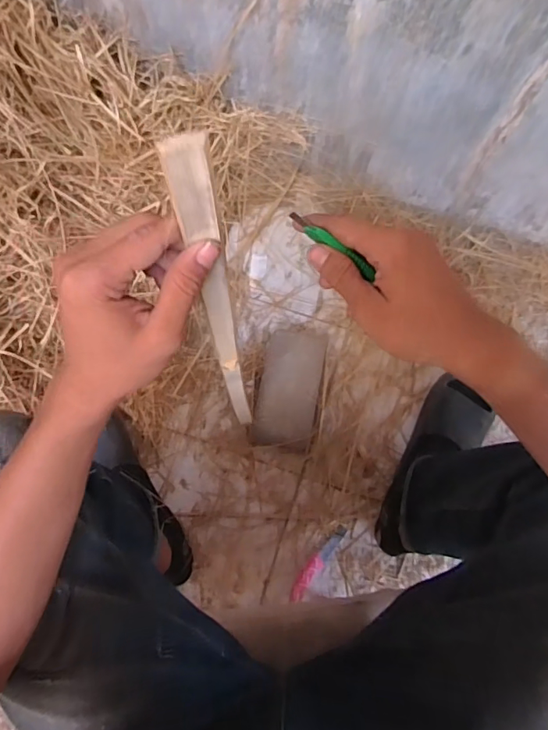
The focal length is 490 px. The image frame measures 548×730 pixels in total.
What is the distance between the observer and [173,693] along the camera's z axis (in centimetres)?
46.3

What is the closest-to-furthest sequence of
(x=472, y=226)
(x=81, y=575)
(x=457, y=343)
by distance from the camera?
(x=457, y=343), (x=81, y=575), (x=472, y=226)

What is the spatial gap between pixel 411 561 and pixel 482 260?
591 mm

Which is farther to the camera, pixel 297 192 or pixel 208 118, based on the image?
pixel 297 192

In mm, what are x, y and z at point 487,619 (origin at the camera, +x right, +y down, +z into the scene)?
(189, 225, 429)

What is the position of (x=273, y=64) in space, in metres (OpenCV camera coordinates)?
(-0.001, -0.498, 0.803)

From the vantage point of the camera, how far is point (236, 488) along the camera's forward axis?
878mm

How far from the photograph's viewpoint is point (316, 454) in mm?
884

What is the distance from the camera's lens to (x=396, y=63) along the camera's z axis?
0.729m

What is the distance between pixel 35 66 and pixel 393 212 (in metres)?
0.679

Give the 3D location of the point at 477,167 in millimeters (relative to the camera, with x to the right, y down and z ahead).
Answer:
(360, -351, 859)

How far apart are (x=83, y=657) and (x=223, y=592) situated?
0.450 meters

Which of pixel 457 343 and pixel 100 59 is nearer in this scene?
pixel 457 343

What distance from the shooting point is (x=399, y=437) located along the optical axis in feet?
2.975

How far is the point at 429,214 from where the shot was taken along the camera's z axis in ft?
3.266

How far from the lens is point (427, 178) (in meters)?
0.934

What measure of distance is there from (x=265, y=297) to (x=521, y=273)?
1.645 ft

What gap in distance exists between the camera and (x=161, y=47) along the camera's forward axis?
2.741ft

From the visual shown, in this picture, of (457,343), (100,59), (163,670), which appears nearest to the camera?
(457,343)

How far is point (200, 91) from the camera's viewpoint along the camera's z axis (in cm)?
85.0

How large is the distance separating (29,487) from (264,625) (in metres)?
0.402

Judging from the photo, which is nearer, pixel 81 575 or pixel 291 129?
pixel 81 575

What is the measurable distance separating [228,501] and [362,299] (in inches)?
24.63
